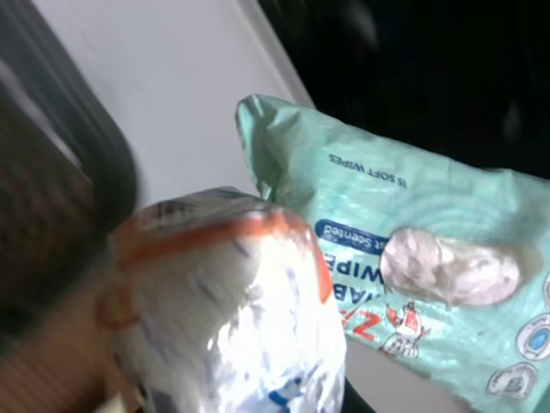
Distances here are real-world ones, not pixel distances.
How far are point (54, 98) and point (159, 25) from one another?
8.90 inches

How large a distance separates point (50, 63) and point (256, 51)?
26.5cm

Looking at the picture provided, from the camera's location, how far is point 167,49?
470mm

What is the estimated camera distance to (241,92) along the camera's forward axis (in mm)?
501

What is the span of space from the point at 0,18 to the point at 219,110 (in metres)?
0.292

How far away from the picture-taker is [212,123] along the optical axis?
52.6cm

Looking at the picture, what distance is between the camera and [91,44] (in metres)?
0.465

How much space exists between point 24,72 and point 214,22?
0.251 metres

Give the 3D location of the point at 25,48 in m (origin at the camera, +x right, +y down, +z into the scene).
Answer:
(-0.185, -0.117, 0.261)

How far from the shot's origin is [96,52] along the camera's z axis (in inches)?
18.55

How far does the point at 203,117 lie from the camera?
521 millimetres

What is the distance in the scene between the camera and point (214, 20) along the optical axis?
0.454 metres

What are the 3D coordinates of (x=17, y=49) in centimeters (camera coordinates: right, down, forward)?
(-19.1, -11.6, 26.1)

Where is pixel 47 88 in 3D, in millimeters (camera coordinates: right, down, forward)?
(-178, -92, 277)

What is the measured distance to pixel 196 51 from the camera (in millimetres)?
472

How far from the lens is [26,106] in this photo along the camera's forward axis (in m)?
0.279

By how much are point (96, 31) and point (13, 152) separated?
0.805 feet
